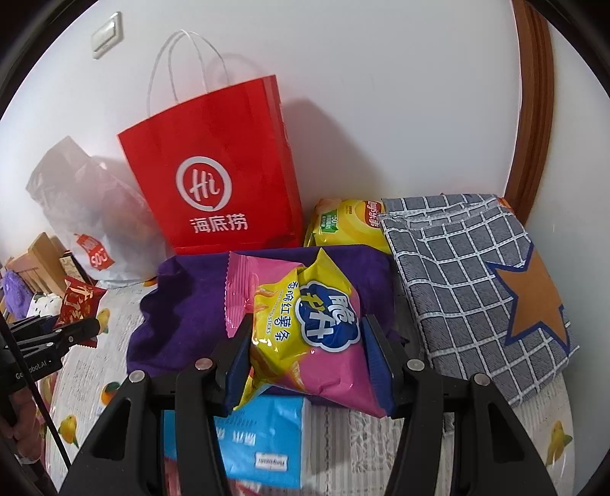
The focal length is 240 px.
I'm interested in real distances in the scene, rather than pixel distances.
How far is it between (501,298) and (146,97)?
0.657 metres

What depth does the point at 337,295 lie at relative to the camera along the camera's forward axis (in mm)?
111

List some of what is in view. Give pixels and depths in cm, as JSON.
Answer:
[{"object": "blue tissue pack", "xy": [263, 439], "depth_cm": 14.8}, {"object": "purple cloth", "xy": [179, 305], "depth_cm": 32.6}, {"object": "grey checked cloth", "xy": [476, 274], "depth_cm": 27.2}, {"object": "yellow chip bag", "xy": [347, 225], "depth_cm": 35.4}]

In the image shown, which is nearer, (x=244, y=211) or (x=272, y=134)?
(x=272, y=134)

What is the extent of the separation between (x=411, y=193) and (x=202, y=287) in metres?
0.409

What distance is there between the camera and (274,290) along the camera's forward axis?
0.365 feet

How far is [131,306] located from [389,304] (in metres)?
0.434

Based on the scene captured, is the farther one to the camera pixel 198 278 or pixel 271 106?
pixel 198 278

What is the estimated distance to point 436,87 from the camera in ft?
0.874

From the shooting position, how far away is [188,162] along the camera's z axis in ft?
0.831

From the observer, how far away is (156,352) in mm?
262

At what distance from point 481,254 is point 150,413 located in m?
0.394

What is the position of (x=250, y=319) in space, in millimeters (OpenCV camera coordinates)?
(-27, 27, 102)

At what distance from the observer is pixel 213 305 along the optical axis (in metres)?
0.324

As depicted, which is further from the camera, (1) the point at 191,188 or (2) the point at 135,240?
(2) the point at 135,240

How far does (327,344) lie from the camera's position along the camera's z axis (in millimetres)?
92

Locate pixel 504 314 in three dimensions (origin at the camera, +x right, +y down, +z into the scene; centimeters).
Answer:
(25.9, 7.2, 22.6)

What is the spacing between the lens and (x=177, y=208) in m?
0.305
